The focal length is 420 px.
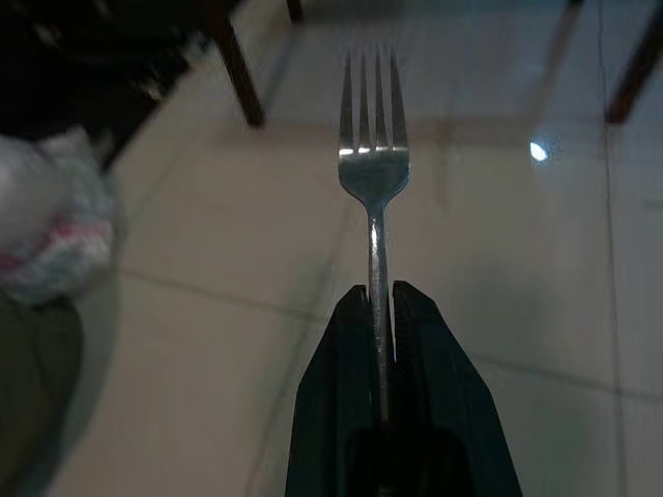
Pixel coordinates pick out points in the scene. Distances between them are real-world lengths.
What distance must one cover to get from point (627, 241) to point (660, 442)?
14.52 inches

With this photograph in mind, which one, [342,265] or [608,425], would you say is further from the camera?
[342,265]

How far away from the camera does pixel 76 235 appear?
100.4 centimetres

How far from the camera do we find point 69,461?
828mm

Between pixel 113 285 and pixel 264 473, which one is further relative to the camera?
pixel 113 285

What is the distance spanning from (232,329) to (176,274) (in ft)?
0.70

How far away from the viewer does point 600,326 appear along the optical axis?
74.0cm

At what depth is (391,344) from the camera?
0.280 feet

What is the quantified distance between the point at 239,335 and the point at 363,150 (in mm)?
790

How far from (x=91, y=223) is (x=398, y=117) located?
1.09m

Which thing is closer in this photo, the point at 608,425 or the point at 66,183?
the point at 608,425

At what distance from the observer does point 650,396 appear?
66.3cm

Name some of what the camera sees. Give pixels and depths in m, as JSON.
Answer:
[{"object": "fork", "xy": [373, 176], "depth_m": 0.128}]

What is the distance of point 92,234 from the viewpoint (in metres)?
1.02

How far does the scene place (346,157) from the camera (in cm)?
13.3

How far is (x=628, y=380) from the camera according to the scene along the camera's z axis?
683 millimetres

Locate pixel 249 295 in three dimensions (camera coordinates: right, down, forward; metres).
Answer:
(-0.174, 0.113, 0.912)

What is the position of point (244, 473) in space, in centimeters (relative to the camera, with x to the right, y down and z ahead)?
(-14.6, 39.8, 72.5)
